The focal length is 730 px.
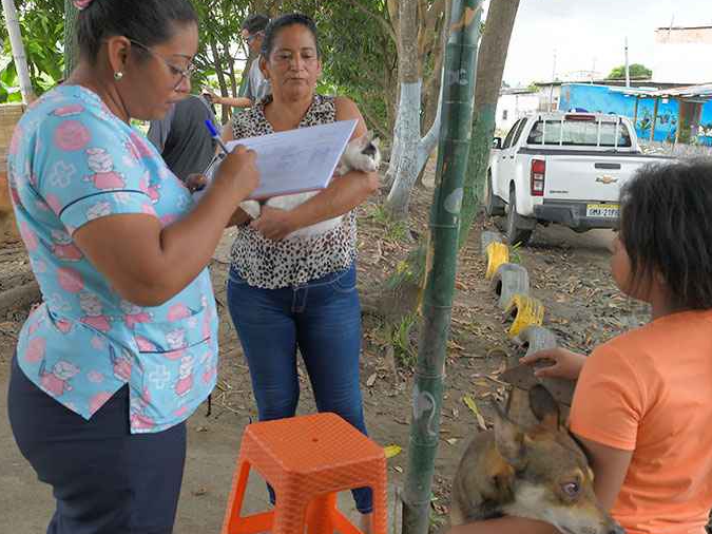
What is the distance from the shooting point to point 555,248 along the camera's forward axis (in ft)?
33.3

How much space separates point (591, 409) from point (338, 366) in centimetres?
134

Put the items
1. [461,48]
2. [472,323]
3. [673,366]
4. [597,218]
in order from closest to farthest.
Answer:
[673,366] → [461,48] → [472,323] → [597,218]

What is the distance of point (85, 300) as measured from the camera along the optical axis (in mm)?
1410

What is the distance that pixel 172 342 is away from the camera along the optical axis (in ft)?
4.90

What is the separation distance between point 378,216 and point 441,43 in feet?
16.4

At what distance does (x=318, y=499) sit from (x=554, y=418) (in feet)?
4.32

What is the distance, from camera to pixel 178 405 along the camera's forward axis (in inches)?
60.1

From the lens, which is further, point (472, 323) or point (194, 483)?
point (472, 323)

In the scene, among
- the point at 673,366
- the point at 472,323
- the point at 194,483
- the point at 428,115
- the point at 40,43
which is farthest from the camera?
the point at 428,115

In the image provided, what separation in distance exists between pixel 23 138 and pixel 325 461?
3.98 ft

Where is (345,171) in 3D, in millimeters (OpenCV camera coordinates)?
(-33, -303, 2308)

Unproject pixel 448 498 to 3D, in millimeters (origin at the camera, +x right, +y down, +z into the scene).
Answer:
(478, 1192, 3715)

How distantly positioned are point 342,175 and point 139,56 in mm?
963

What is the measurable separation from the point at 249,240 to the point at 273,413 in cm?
63

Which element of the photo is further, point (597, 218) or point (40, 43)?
point (40, 43)

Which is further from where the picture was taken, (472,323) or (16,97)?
(16,97)

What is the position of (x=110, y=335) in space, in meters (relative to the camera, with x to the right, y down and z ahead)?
(-0.48, 0.13, 1.42)

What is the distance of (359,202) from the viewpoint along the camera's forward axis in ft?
7.78

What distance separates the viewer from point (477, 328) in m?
6.15

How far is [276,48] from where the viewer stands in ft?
8.40

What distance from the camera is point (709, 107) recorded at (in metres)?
31.6

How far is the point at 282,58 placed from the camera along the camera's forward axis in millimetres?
2541
